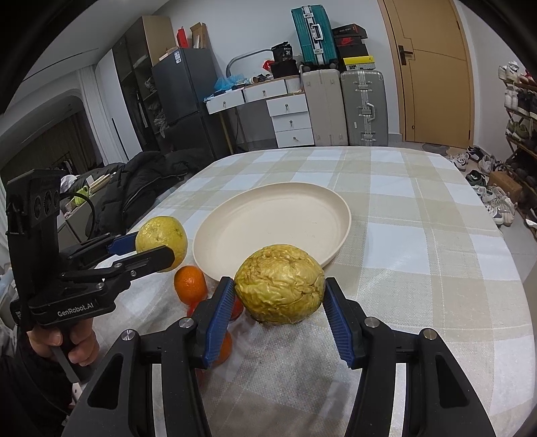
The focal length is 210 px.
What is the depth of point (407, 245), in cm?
20.7
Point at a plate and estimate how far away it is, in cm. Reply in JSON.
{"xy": [304, 216], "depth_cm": 28.6}
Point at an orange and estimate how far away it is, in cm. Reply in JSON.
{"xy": [189, 279], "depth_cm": 18.8}
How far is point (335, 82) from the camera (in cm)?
128.9
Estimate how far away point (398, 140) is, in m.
1.795
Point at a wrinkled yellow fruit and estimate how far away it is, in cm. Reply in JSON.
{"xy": [278, 282], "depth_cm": 9.5}
